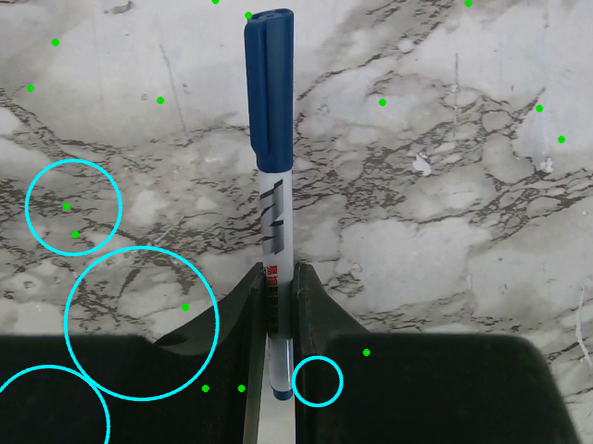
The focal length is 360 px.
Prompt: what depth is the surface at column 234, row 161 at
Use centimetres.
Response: About 14.2 centimetres

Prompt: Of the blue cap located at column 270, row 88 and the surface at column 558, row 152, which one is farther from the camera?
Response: The surface at column 558, row 152

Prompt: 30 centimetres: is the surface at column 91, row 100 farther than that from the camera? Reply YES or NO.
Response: NO

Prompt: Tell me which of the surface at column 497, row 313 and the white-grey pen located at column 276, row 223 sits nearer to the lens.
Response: The white-grey pen located at column 276, row 223

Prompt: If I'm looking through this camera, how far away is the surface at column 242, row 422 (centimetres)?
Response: About 7.5 centimetres

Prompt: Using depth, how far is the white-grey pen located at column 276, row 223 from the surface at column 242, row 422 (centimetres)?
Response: About 5.8 centimetres

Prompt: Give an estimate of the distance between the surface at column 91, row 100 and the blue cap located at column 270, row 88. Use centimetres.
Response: About 8.0 centimetres

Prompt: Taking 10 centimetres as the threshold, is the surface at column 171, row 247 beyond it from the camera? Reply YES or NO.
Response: YES

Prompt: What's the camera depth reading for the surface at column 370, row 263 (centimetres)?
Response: About 15.5 centimetres

